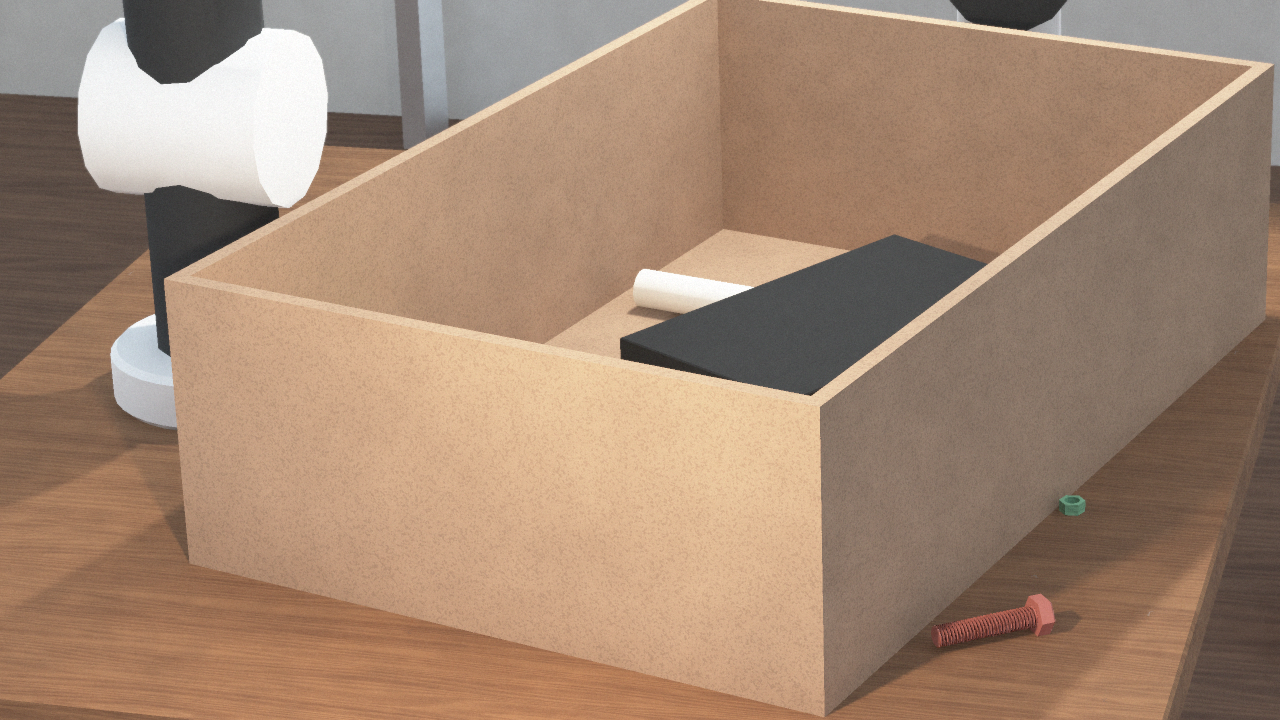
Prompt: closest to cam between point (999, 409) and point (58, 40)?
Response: point (999, 409)

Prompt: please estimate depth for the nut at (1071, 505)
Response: 2.0 m

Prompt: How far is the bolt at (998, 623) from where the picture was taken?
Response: 1.9 m

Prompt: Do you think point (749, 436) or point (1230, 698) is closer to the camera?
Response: point (749, 436)

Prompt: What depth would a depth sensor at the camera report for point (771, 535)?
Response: 1.8 m

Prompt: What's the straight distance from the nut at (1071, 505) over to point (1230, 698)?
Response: 1.8 m

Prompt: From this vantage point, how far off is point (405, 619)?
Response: 1.9 m

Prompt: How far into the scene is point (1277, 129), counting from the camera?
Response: 5.2 m

